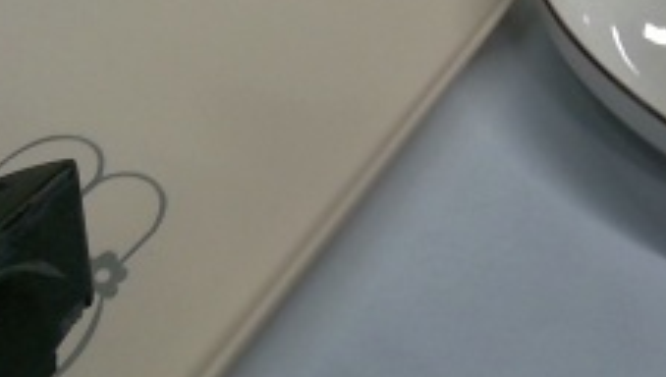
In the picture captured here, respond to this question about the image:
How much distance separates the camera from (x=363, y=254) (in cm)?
17.2

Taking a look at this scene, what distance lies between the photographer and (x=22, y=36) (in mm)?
205

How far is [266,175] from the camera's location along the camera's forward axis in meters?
0.181

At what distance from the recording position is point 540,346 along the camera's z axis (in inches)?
6.35

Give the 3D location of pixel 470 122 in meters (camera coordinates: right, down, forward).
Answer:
(0.043, -0.021, 0.201)

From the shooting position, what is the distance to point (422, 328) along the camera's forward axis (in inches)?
6.36

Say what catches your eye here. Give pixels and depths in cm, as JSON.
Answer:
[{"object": "rabbit drawing", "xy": [119, 219], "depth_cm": 17.0}]

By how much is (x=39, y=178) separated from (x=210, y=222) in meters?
0.091

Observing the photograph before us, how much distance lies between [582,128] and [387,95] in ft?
0.207

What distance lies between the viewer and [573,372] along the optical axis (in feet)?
0.518

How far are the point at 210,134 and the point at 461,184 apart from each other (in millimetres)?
75

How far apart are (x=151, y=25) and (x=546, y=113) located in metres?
0.133

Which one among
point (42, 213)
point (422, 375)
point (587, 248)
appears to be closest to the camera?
point (42, 213)

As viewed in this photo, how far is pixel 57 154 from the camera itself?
0.180 m

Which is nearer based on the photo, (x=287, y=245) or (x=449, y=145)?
(x=287, y=245)

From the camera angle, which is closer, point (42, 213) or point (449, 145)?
point (42, 213)

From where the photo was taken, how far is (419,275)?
0.556ft

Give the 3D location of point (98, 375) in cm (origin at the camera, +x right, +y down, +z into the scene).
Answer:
(-5.2, 4.1, 14.7)
